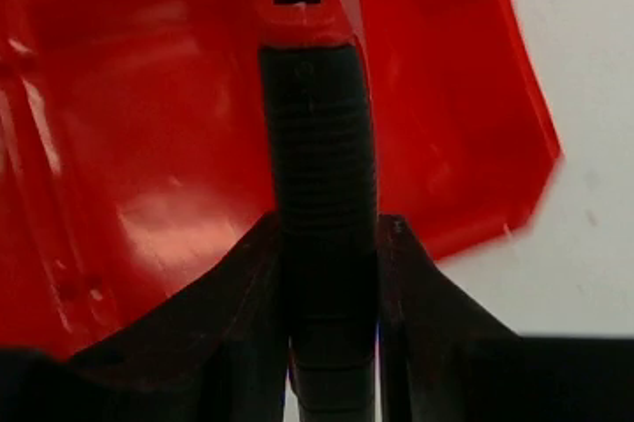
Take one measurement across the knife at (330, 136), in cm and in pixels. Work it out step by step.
Real span ≈ 1.7 cm
Endpoints: (270, 142), (374, 132)
Apparent span = √((374 − 270)² + (142 − 132)²) = 104 px
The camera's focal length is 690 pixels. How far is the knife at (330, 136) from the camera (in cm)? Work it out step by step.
Distance = focal length × real span / apparent span = 690 × 1.7 / 104 = 11.3 cm
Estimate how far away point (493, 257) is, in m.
0.426
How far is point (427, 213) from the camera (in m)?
0.392
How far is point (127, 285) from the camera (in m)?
0.334
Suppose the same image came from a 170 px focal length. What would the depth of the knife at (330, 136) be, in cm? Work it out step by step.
Distance = focal length × real span / apparent span = 170 × 1.7 / 104 = 2.8 cm
